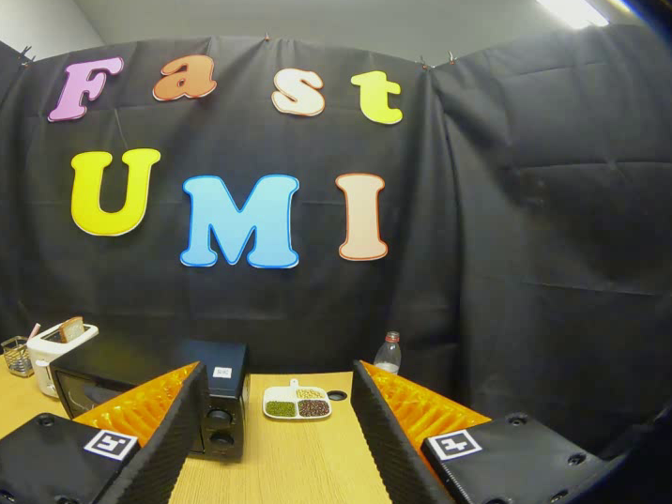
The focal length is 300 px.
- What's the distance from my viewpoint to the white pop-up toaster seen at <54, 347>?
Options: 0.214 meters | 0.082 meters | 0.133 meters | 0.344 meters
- 0.344 meters
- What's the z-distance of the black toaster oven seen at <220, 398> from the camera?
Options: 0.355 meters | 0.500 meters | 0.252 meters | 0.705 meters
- 0.355 meters
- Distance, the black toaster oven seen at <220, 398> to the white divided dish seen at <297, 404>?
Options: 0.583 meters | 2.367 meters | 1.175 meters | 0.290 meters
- 0.290 meters
